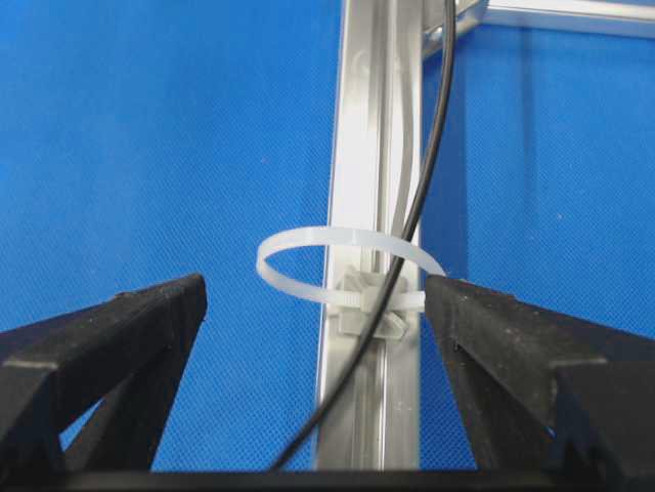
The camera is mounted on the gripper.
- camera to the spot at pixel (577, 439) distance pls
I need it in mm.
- Maybe 87 millimetres.
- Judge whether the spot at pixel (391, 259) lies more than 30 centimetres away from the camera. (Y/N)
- N.
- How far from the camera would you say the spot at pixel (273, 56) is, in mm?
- About 271 millimetres.
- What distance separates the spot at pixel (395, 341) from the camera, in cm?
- Close to 19.3 centimetres.
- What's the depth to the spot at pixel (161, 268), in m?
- It's about 0.231 metres away.
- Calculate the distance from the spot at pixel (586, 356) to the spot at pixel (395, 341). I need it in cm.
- Somewhere around 9.8 centimetres.
